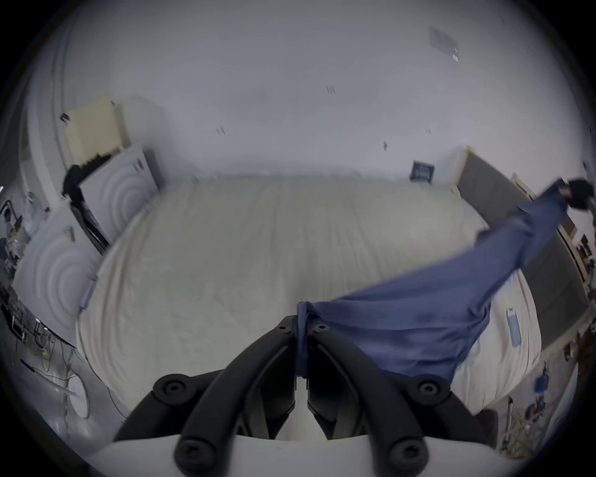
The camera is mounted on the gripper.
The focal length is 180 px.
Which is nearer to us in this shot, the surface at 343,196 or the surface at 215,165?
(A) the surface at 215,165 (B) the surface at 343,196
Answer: B
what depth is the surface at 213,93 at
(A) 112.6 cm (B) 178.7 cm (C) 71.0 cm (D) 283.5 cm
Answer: C
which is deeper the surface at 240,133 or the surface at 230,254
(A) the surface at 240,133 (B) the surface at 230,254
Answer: A
